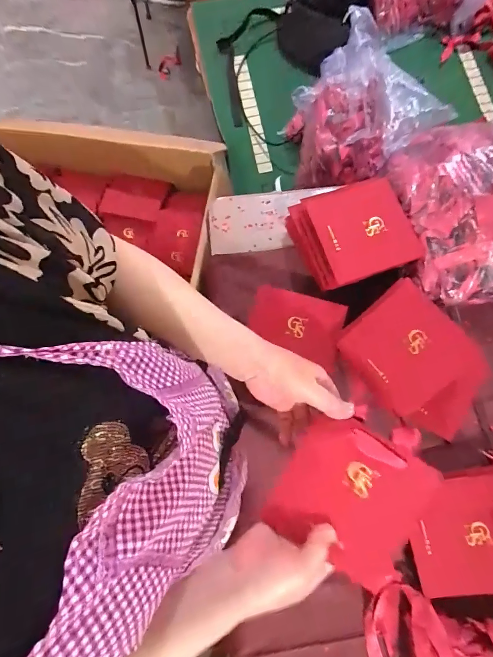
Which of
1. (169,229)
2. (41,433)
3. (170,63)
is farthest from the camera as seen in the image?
(170,63)

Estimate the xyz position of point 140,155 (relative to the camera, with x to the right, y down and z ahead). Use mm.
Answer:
(-255, -425, 890)

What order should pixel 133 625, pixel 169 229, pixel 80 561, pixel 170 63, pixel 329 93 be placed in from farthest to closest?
pixel 170 63, pixel 169 229, pixel 329 93, pixel 133 625, pixel 80 561

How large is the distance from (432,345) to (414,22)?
108.9 centimetres

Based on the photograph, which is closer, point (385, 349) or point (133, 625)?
point (133, 625)

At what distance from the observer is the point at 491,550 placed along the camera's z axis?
1.451 feet

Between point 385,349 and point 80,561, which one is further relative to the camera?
point 385,349

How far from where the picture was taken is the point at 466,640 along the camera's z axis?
43.1 cm

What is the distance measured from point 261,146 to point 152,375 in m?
0.897

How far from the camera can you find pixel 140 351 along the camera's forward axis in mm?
274

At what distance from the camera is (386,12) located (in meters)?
0.980

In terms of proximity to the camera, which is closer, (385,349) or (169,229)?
(385,349)

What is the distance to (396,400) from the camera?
481 millimetres

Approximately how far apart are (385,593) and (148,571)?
0.388 m

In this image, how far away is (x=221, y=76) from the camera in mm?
1171

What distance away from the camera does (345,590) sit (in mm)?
479

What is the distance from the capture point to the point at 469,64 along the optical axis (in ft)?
3.216

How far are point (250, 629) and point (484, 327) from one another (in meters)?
0.576

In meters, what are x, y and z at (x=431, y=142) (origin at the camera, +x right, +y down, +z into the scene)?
(0.303, -0.304, 0.552)

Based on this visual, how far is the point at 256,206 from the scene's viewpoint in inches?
25.45

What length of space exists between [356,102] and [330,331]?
0.465 metres

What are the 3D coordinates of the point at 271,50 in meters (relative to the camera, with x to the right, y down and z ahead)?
(0.083, -0.876, 1.106)

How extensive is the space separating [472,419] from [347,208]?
14.83 inches
